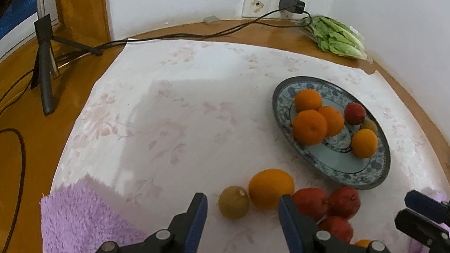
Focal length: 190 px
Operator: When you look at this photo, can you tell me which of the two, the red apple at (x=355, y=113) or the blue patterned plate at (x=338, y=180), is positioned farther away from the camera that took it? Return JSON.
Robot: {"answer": "red apple"}
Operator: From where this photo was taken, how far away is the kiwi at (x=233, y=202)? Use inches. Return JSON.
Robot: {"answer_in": 5.1}
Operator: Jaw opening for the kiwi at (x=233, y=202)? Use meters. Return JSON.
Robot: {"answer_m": 0.023}
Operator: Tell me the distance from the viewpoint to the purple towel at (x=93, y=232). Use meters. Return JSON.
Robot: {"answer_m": 0.093}
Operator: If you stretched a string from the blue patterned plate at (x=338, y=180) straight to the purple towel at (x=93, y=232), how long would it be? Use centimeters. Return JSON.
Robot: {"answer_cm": 20.8}
